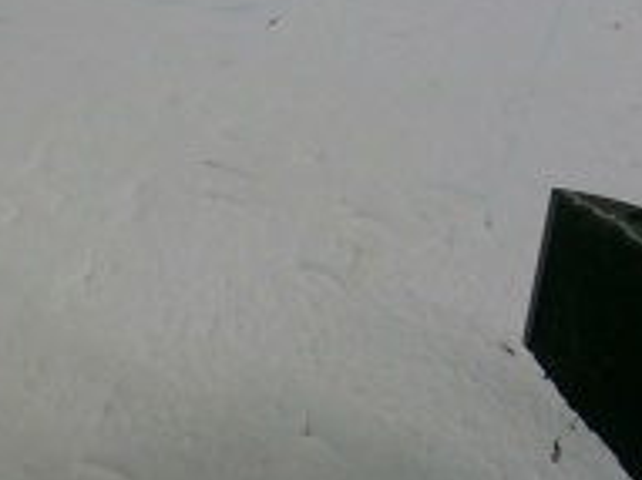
What margin of depth does the surface at (247, 125) have over the surface at (445, 310)? Roughly is fine. Tell me briefly.
by 4 cm
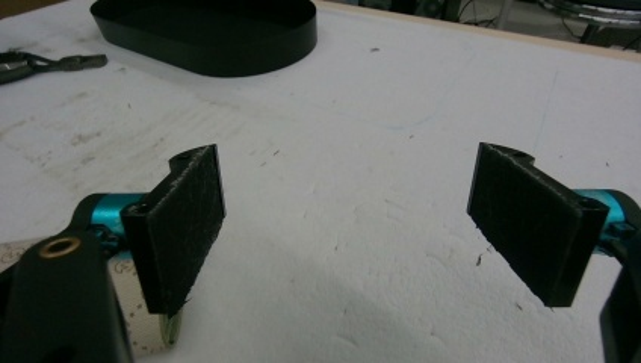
What margin of depth does the surface at (339, 242) have over the surface at (148, 342)? Roughly is fine. Tell me briefly.
by 4 cm
